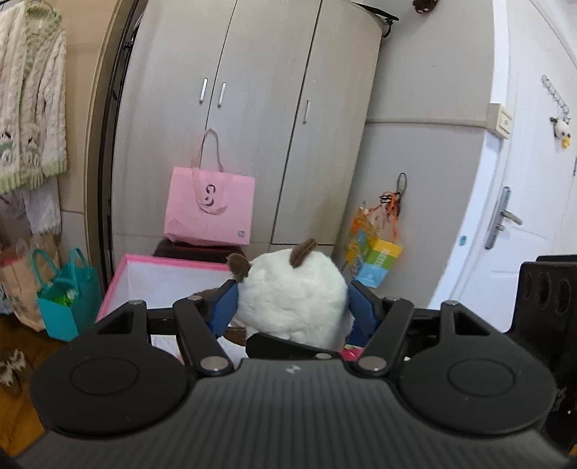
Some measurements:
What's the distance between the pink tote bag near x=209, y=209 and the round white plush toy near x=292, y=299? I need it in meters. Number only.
0.858

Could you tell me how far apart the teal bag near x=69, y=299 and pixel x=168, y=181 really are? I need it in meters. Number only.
0.622

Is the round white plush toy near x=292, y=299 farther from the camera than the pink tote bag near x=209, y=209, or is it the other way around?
pink tote bag

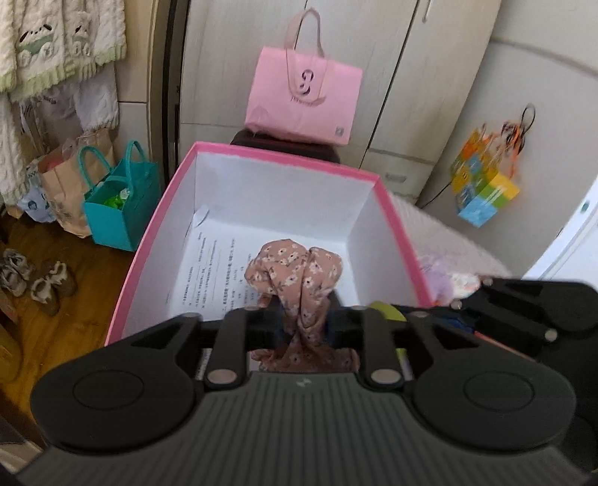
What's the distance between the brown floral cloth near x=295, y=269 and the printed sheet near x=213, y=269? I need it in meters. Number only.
0.177

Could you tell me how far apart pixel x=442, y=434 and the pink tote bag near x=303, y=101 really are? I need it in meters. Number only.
0.827

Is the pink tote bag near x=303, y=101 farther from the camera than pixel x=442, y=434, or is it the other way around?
pink tote bag near x=303, y=101

